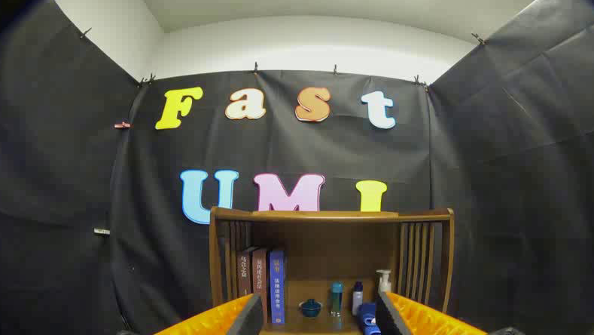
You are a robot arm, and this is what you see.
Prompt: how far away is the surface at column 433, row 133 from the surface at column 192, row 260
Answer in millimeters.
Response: Approximately 1551 mm

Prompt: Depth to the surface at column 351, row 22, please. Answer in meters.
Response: Approximately 1.97 m

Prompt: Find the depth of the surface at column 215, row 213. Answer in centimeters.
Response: Approximately 51 cm

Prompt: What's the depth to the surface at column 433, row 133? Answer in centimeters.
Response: Approximately 128 cm

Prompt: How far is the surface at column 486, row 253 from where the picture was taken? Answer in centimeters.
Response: Approximately 77 cm

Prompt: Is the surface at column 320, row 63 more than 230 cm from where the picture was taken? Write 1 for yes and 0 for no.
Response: 0

